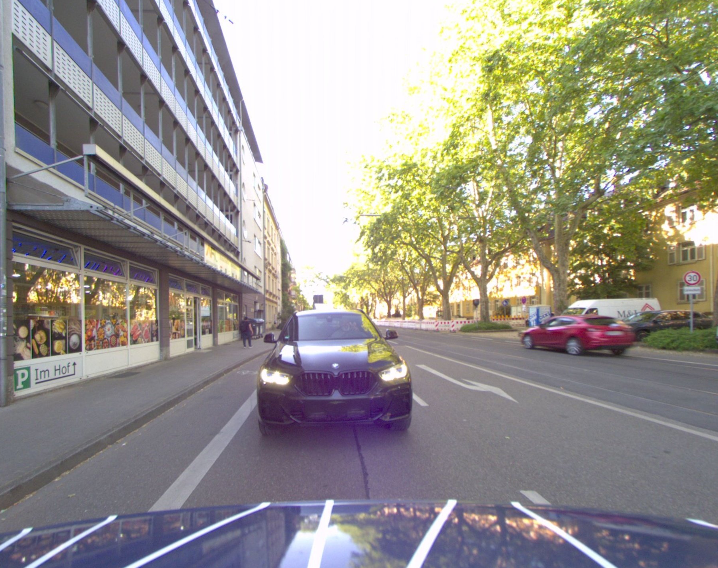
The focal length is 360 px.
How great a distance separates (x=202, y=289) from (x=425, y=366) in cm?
1128

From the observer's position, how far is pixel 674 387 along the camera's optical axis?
8058 mm

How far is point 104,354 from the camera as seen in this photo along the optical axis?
8131mm

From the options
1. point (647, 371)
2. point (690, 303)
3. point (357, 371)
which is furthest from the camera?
point (690, 303)

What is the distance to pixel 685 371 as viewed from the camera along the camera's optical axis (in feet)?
33.7

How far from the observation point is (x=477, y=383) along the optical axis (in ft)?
28.9

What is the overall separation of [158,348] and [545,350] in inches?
566

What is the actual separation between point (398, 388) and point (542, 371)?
24.7 feet

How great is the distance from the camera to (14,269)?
572 cm

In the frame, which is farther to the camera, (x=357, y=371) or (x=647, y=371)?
(x=647, y=371)

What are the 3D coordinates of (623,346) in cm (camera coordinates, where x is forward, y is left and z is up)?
(1176, -808, -197)

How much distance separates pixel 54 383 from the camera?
6.42 metres

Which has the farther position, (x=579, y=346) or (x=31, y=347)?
(x=579, y=346)

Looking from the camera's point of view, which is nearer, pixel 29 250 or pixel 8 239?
pixel 8 239

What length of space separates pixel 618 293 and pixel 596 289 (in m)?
1.46

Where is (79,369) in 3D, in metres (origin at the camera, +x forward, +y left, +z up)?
(7.17, 6.07, -1.85)

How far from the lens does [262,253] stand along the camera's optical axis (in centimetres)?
3526

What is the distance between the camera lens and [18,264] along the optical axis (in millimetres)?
5852

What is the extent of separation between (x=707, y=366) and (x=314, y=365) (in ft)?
42.6

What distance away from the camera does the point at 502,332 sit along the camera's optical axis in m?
33.6

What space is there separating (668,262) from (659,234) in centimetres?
247

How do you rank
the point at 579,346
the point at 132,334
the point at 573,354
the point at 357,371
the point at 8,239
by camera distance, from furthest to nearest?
1. the point at 573,354
2. the point at 579,346
3. the point at 132,334
4. the point at 8,239
5. the point at 357,371

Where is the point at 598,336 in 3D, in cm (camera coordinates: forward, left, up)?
(1222, -760, -177)
